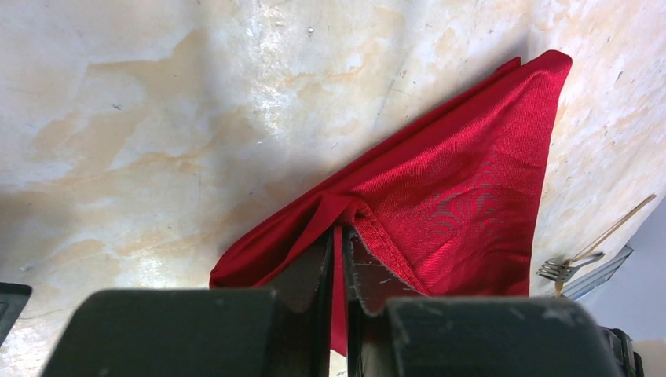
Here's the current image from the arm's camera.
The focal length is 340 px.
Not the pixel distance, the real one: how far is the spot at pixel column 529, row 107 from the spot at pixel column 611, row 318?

Looks like 70.2 cm.

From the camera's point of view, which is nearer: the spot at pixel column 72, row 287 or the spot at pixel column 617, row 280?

Closer: the spot at pixel column 72, row 287

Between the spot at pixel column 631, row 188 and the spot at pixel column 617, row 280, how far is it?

Around 35.9 cm, point to point.

